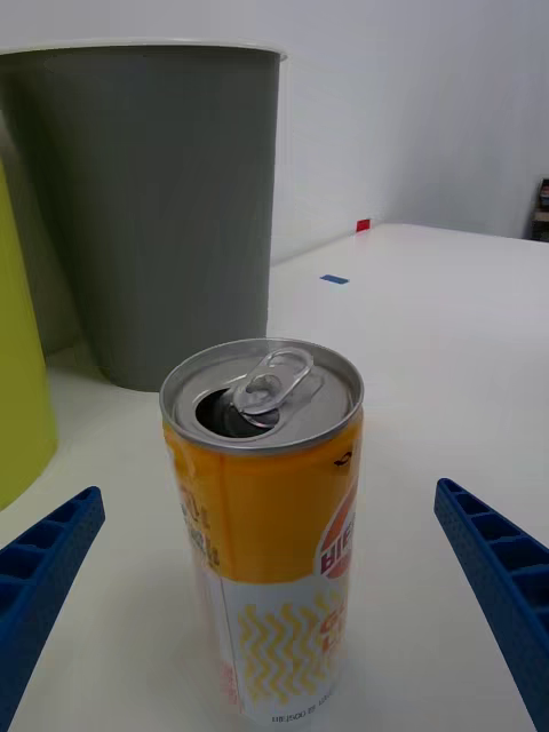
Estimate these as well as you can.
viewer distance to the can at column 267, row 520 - 10.4 centimeters
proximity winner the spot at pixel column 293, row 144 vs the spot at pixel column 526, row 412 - the spot at pixel column 526, row 412
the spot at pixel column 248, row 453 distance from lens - 9.5 centimeters
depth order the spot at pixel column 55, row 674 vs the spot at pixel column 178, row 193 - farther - the spot at pixel column 178, row 193
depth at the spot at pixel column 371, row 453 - 29.0 centimeters
